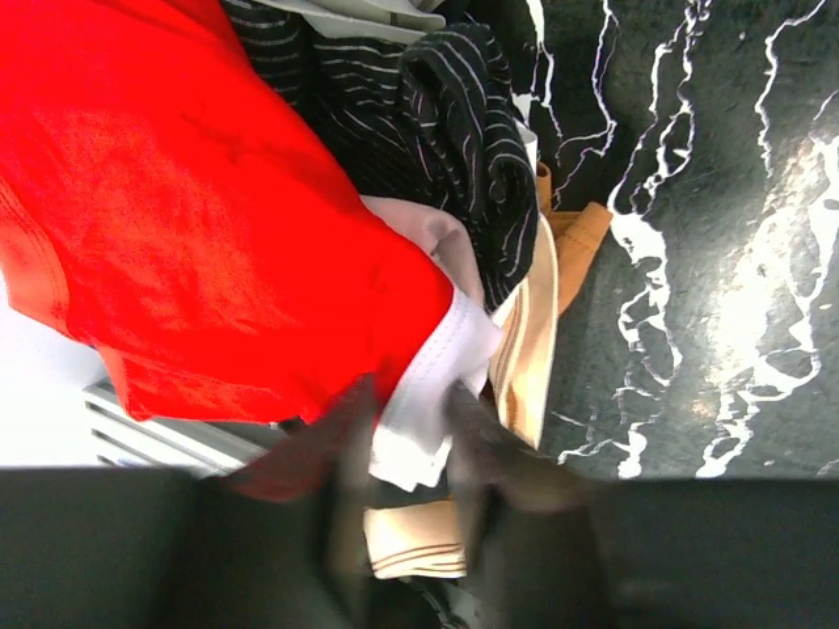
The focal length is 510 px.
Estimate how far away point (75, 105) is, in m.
0.129
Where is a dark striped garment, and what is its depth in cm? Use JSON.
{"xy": [414, 118], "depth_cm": 13.9}
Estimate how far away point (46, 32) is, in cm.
12.8
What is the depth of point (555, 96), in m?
0.200
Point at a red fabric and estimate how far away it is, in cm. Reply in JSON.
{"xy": [185, 232], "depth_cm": 13.5}
